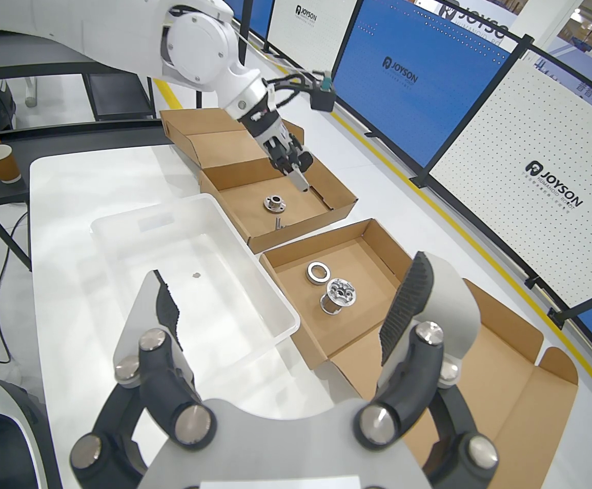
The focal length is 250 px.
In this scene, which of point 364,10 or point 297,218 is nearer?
point 297,218

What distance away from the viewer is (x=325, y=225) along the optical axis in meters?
0.597

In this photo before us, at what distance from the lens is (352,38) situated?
1.946 meters

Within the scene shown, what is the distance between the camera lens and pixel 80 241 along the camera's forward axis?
0.419 meters

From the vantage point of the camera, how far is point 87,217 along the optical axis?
1.474ft

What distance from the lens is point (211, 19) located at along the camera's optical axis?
0.944ft

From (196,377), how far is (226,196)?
0.369 m

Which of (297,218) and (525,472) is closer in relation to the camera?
(525,472)

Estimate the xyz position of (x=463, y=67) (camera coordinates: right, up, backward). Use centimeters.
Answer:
(105.7, 111.6, -145.7)

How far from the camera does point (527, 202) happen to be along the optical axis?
54.54 inches

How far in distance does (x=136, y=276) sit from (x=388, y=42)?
2271mm

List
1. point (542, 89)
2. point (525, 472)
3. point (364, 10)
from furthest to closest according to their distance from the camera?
point (364, 10)
point (542, 89)
point (525, 472)

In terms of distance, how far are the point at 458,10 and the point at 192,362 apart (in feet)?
7.385

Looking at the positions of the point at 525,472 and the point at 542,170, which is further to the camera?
the point at 542,170

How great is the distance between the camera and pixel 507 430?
12.15 inches

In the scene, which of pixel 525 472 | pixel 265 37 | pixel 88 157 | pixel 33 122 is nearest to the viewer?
pixel 525 472

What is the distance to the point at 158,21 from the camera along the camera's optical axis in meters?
0.273

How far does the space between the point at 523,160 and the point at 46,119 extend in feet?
9.630

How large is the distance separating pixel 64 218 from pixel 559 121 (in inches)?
81.98

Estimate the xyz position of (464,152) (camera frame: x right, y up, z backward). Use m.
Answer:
(1.122, 0.602, -1.580)

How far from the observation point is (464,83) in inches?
58.18

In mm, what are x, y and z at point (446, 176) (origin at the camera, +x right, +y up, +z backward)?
(1059, 464, -1689)

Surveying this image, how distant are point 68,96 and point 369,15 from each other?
2319 millimetres
